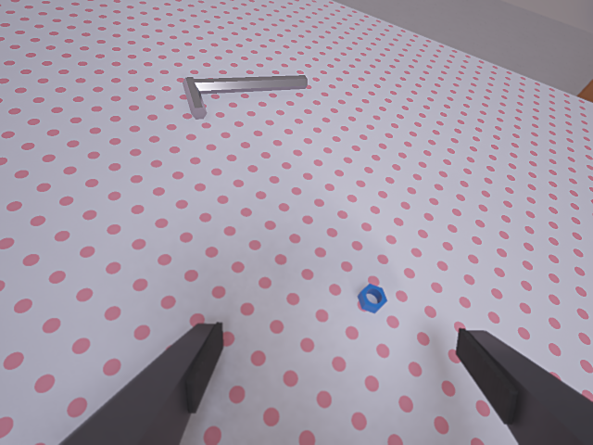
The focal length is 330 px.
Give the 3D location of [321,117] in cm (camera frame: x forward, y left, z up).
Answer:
(20.4, -1.5, 6.6)

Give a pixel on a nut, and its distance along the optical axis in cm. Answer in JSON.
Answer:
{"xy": [376, 294], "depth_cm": 13.3}

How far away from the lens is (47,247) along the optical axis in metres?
0.124

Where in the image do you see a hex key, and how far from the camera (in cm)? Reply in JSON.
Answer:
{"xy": [235, 87], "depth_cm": 20.0}

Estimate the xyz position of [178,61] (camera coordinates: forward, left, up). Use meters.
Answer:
(0.215, 0.078, 0.106)

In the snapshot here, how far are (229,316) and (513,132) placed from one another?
0.767ft

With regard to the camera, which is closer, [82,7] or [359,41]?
[82,7]

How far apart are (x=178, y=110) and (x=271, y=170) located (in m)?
0.067

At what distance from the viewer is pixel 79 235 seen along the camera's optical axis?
0.422 feet

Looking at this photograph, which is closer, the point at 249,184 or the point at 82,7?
the point at 249,184

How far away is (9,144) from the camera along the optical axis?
15.0cm

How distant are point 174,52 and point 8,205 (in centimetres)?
14.4

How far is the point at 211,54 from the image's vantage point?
0.227m

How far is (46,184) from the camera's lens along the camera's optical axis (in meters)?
0.141

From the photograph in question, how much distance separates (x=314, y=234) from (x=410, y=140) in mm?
102

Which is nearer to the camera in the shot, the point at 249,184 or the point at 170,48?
the point at 249,184

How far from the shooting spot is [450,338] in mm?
129

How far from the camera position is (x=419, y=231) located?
160mm

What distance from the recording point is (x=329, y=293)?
0.132 meters
